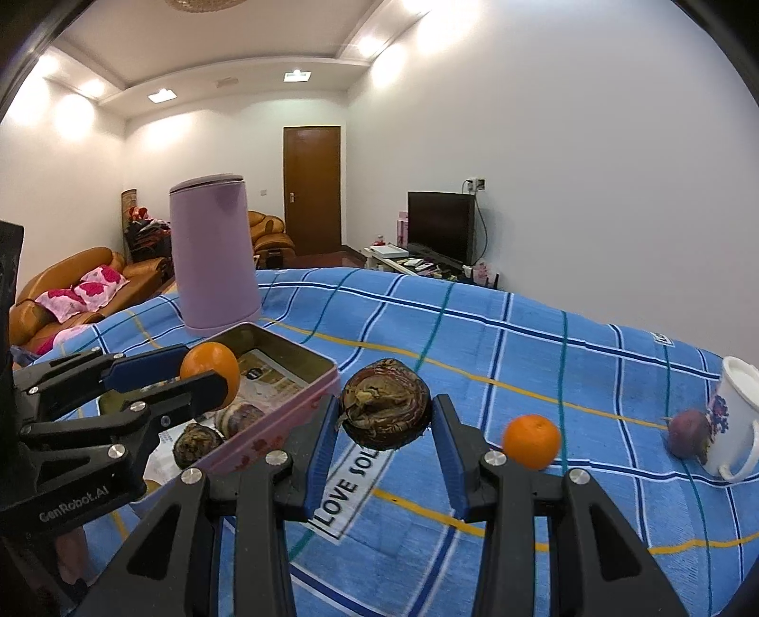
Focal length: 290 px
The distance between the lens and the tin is 7.4 inches.
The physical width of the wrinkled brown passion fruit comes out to 1.5 inches.
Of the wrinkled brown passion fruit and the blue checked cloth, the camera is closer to the wrinkled brown passion fruit.
